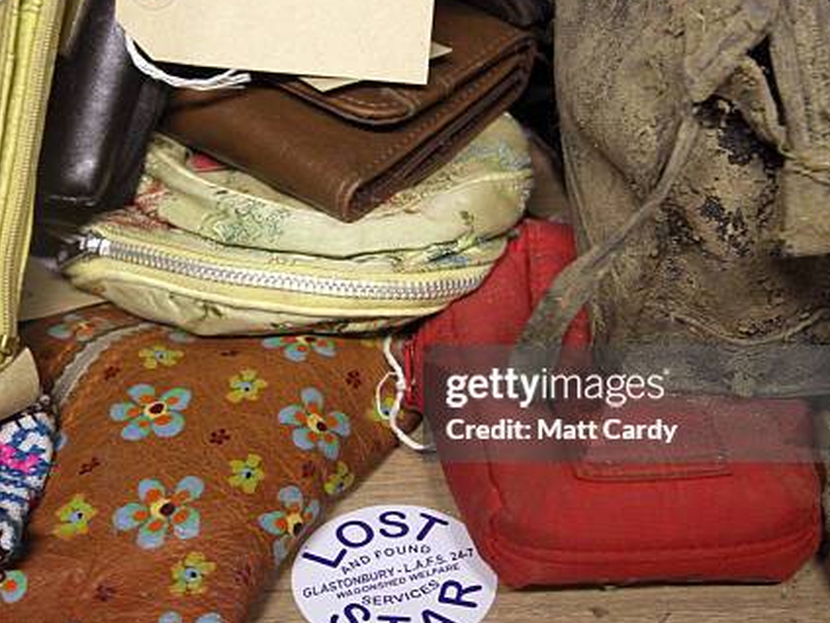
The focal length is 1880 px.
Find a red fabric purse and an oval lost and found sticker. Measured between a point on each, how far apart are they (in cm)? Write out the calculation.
Red fabric purse: pixel (611, 490), depth ~ 63.5 cm
Oval lost and found sticker: pixel (392, 580), depth ~ 65.2 cm
Difference across the image ~ 8.0 cm
Depth difference = 65.2 - 63.5 = 1.7 cm
Total distance = sqrt(difference across the image**2 + depth difference**2) = sqrt(8.0**2 + 1.7**2) = 8.2 cm
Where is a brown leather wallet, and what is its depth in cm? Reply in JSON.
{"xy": [361, 120], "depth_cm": 68.2}
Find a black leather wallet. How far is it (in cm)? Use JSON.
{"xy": [94, 98], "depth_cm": 69.2}
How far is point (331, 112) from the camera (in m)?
0.69
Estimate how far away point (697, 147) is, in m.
0.60
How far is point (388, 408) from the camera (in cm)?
70.7
